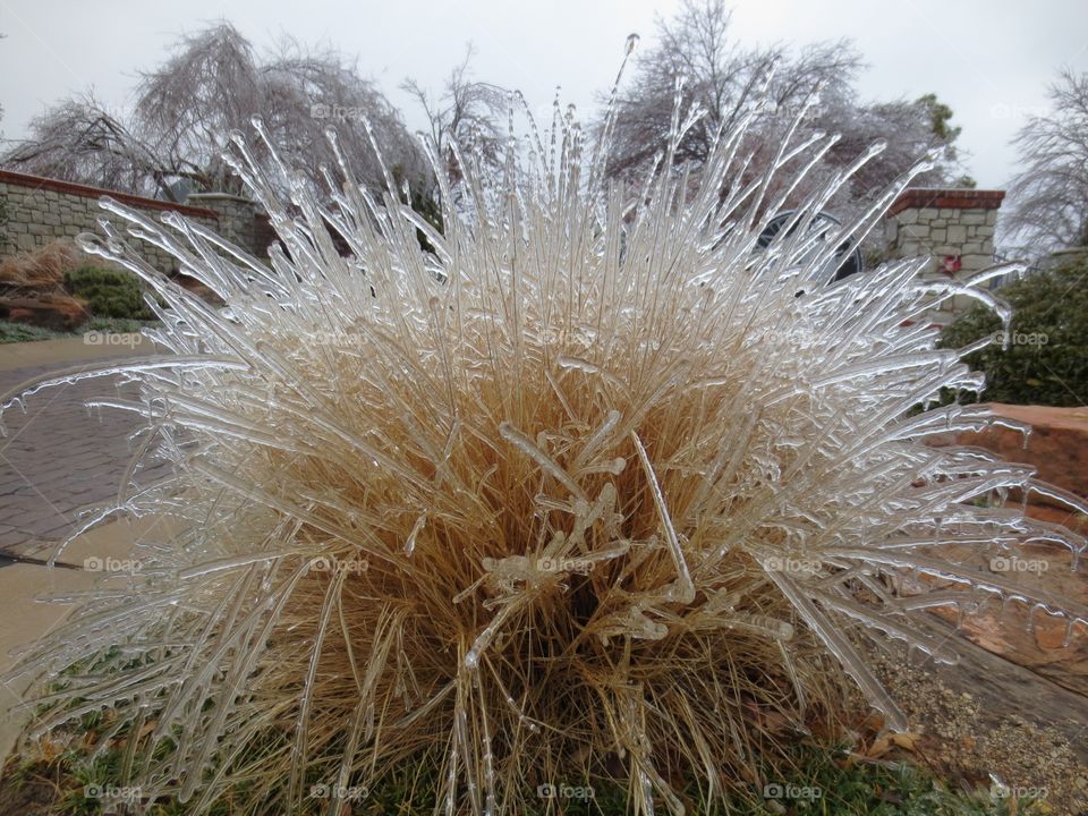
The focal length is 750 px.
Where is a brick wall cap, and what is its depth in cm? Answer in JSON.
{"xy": [946, 198], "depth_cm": 498.0}
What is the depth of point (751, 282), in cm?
143.2
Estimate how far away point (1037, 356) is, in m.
2.48
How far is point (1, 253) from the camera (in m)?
5.54
